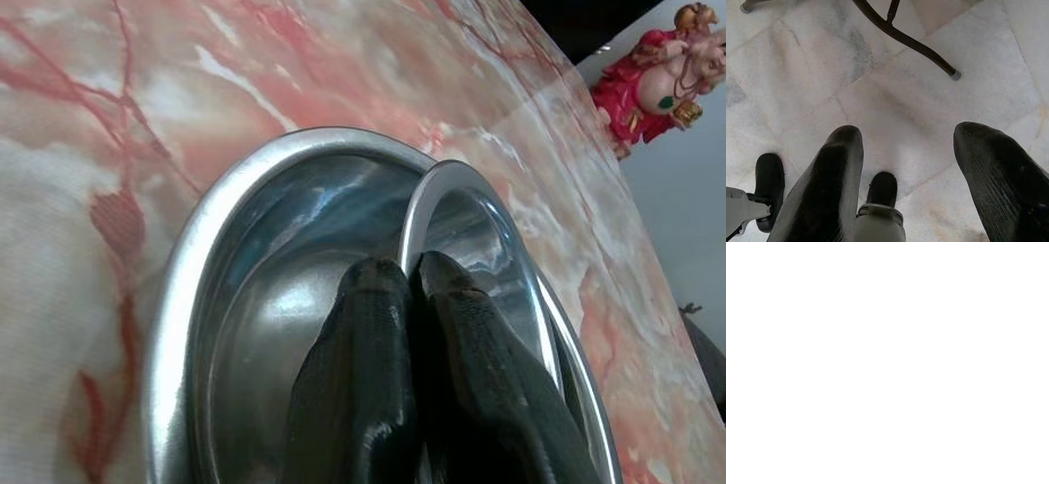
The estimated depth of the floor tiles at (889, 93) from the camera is 67.1 centimetres.
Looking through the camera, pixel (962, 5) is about 69.1 centimetres away.
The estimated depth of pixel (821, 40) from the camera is 68.7 centimetres.
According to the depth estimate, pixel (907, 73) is 67.6 centimetres from the camera.
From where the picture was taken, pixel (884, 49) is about 68.2 centimetres away.
